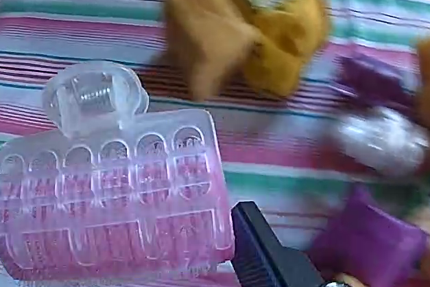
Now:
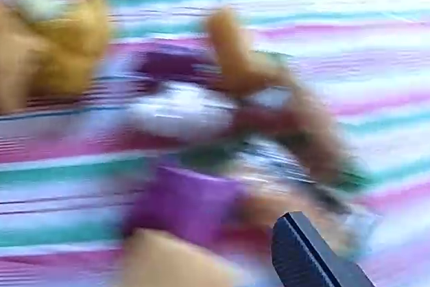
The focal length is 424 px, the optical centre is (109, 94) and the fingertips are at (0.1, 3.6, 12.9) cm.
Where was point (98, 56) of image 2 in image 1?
[307, 56]
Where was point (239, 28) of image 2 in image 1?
out of view
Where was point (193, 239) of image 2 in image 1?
[371, 285]
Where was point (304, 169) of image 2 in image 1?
out of view
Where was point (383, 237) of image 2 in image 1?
out of view
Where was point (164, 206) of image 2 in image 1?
[350, 241]
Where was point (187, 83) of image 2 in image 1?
[390, 109]
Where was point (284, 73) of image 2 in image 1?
out of view
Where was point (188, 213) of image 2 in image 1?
[374, 256]
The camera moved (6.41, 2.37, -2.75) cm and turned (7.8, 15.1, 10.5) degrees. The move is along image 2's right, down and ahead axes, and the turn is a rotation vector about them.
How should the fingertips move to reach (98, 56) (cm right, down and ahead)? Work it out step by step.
Match in image 1: (307, 56)
Lens distortion: too large to triangulate
Estimated depth ≈ 31.0 cm
Right of the camera = (x − centre x) × depth / focal length = (98 − 109) × 31.0 / 424 = -0.8 cm
Down from the camera = (y − centre y) × depth / focal length = (56 − 94) × 31.0 / 424 = -2.8 cm
From the fingertips = (right, down, depth) − fingertips = (-0.8, -2.8, 31.0) − (0.1, 3.6, 12.9) = (-0.9, -6.4, 18.1) cm
Is that point where the fingertips would close? no
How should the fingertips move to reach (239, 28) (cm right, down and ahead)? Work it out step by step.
Match in image 1: out of view, so can't triangulate
Estimated depth ≈ 27.7 cm
Right of the camera ≈ 8.8 cm
Down from the camera ≈ -4.5 cm
From the fingertips = (right, down, depth) − fingertips = (8.8, -4.5, 27.7) − (0.1, 3.6, 12.9) = (8.7, -8.1, 14.8) cm
Is that point where the fingertips would close? no
